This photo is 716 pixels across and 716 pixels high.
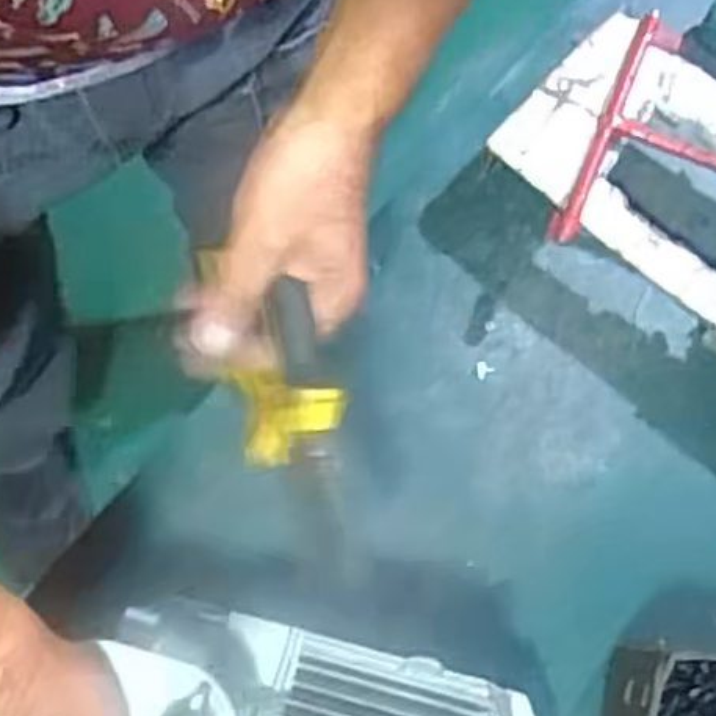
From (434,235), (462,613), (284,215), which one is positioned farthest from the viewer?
(434,235)

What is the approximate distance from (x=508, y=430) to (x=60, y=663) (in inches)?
11.54

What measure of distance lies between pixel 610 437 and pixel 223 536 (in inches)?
9.18

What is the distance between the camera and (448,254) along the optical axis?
2.172 feet

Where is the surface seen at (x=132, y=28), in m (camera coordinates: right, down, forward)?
(-0.077, -0.114, 0.358)

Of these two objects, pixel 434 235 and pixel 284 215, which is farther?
pixel 434 235

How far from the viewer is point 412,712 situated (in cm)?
48.0

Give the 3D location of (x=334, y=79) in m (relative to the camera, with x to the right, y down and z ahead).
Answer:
(-0.010, -0.127, 0.464)

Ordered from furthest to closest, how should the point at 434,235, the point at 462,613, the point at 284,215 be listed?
the point at 434,235
the point at 462,613
the point at 284,215

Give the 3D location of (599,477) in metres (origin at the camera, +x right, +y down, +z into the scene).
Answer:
(0.145, 0.070, 0.618)

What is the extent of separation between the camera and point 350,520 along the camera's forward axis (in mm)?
608

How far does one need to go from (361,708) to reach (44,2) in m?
0.326

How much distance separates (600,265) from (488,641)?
248 millimetres

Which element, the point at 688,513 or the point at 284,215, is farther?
the point at 688,513

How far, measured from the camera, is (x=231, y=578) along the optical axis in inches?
23.65

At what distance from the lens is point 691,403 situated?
0.641m

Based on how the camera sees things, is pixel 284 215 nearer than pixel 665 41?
Yes

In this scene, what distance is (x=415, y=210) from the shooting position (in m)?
0.663

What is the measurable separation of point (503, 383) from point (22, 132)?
0.320 metres

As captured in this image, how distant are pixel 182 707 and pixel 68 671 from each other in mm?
48

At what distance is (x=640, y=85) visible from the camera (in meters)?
0.634

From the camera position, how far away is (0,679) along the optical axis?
0.422 meters

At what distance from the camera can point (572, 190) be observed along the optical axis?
61.0cm
